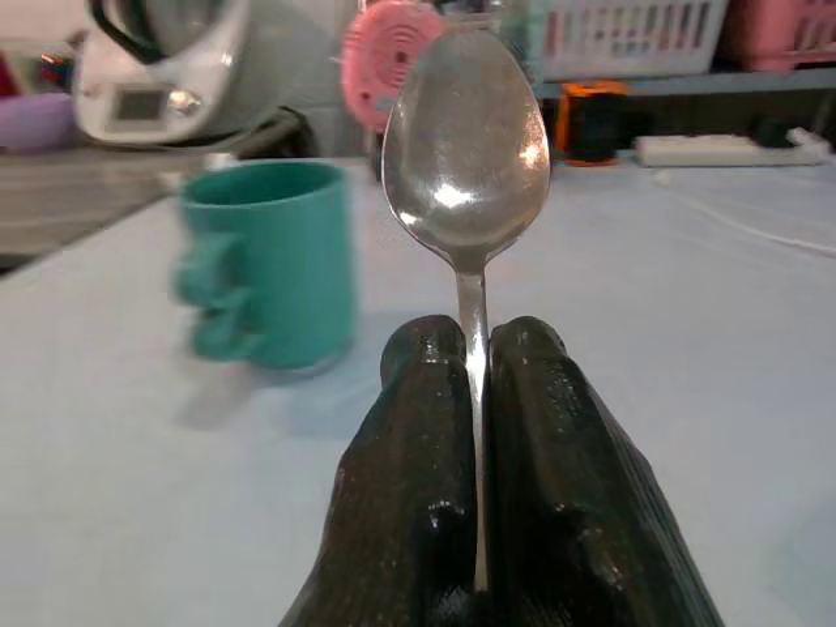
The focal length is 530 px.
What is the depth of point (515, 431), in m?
0.068
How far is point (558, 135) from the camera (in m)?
0.624
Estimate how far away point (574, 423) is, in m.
0.063
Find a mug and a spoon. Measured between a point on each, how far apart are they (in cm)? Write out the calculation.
Mug: at (267, 276), depth ≈ 23.2 cm
Spoon: at (466, 144), depth ≈ 12.5 cm
Offset in the image plane ≈ 8.2 cm
Depth offset = 23.2 − 12.5 = 10.7 cm
Straight-line distance = √(offset in the image plane² + depth offset²) = √(8.2² + 10.7²) = 13.5 cm
